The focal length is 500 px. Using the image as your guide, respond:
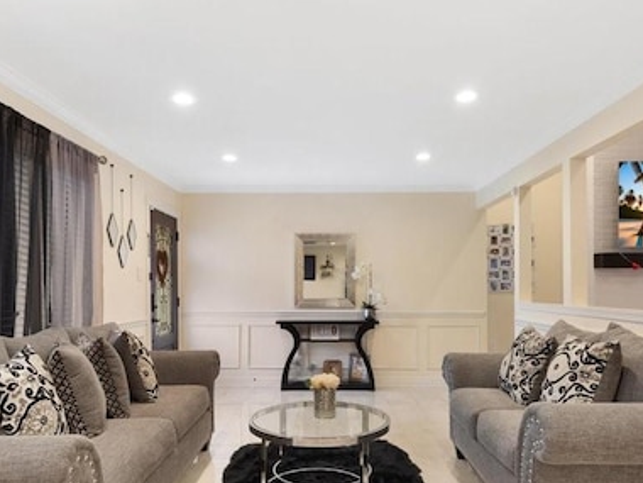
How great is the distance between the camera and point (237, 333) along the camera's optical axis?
240 inches

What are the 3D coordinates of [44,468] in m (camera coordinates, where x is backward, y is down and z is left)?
(-1.49, 0.71, 0.87)

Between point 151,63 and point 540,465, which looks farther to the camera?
point 151,63

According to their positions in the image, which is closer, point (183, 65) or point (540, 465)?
point (540, 465)

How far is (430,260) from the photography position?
20.4ft

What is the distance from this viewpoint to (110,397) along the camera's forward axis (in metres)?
2.66

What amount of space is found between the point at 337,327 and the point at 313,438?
333cm

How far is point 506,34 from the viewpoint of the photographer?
2.55 metres

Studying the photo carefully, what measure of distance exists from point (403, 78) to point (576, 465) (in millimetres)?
2219

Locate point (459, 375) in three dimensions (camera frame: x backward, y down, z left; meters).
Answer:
(-3.52, 0.96, -0.98)

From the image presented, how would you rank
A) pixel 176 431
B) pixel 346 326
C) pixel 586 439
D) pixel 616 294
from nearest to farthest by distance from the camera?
pixel 586 439, pixel 176 431, pixel 616 294, pixel 346 326

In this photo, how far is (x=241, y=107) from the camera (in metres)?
3.50

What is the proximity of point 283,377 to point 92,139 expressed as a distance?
10.9ft

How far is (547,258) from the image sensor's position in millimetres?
5576

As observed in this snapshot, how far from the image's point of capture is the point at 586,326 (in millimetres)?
3464

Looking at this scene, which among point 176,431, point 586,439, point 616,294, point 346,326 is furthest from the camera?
point 346,326

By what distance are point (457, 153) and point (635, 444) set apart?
10.6 ft

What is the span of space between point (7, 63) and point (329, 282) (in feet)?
13.5

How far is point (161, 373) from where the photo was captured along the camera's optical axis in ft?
11.6

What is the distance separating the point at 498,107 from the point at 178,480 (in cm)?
321

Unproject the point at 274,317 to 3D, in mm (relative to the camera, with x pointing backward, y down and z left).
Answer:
(-6102, 953, 583)

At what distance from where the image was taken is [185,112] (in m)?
3.59

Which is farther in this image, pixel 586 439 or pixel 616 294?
pixel 616 294
